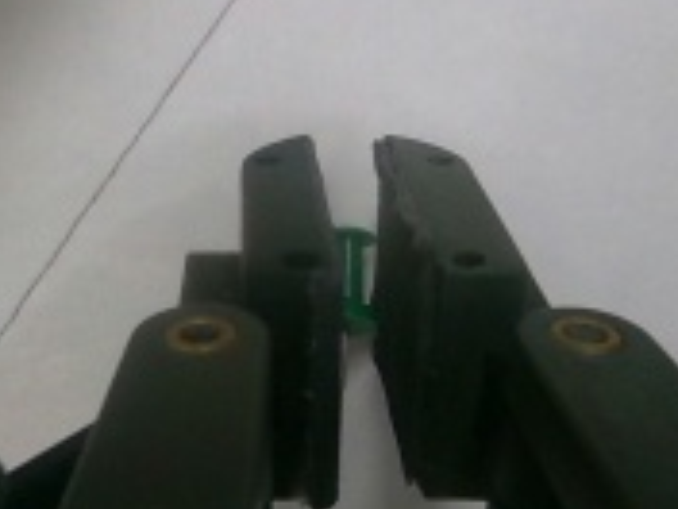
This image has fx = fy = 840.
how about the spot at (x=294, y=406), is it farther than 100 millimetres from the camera No.
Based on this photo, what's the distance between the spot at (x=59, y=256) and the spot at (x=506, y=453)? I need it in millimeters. 63 millimetres.
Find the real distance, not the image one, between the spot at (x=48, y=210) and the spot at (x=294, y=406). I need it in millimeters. 48 millimetres.
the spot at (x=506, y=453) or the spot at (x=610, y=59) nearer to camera The spot at (x=506, y=453).
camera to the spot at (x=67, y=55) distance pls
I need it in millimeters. 115 millimetres.
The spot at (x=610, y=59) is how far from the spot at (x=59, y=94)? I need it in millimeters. 79 millimetres.
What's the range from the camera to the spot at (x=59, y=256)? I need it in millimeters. 109 millimetres.
